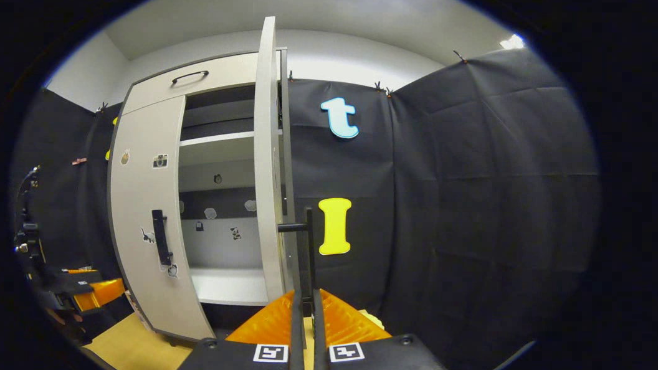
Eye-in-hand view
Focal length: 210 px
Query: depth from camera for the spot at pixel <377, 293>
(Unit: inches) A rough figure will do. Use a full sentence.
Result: The spot at pixel <377, 293> appears at a camera distance of 37 in.
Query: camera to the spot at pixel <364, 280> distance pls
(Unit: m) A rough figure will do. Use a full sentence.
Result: The camera is separated from the spot at pixel <364, 280> by 0.92 m.
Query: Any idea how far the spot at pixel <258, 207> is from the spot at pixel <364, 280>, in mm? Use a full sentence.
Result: The 3D distance between the spot at pixel <258, 207> and the spot at pixel <364, 280> comes to 964 mm.
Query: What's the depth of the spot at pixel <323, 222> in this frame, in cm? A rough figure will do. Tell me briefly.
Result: The depth of the spot at pixel <323, 222> is 89 cm.
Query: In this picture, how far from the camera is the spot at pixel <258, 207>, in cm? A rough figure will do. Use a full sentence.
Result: The z-distance from the camera to the spot at pixel <258, 207> is 16 cm.
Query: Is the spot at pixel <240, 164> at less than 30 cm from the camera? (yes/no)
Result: No.
